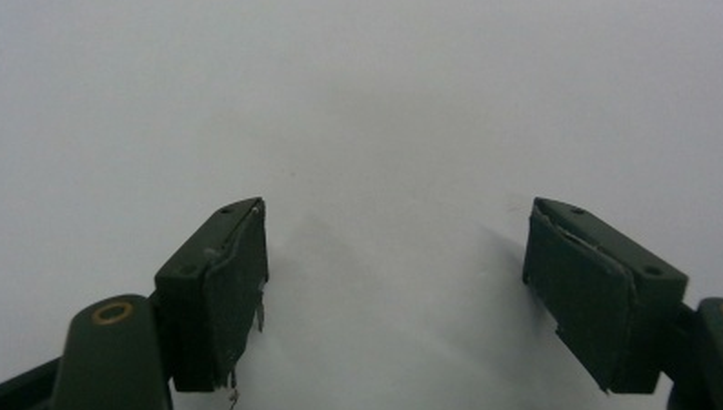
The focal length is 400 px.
What's the as-the-crow-flies distance from the point at x=689, y=6 to the point at x=696, y=235? Use inches. Number only.
5.1

Please tell me the depth of the point at x=11, y=339 as seen from the camera. Use inches. Number only.
4.1

closer one? the point at x=4, y=205 / the point at x=399, y=35
point at x=4, y=205

